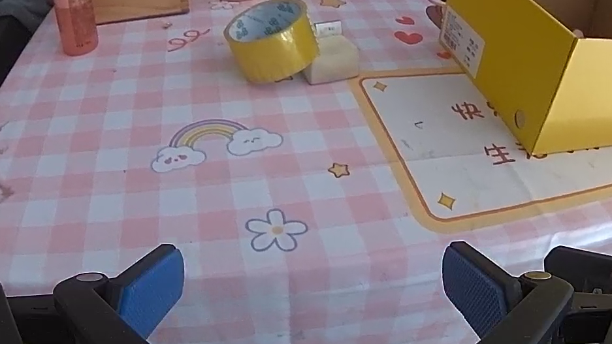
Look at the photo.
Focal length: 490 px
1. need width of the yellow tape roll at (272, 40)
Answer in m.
approximately 0.075 m
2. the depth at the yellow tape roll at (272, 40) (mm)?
approximately 420 mm
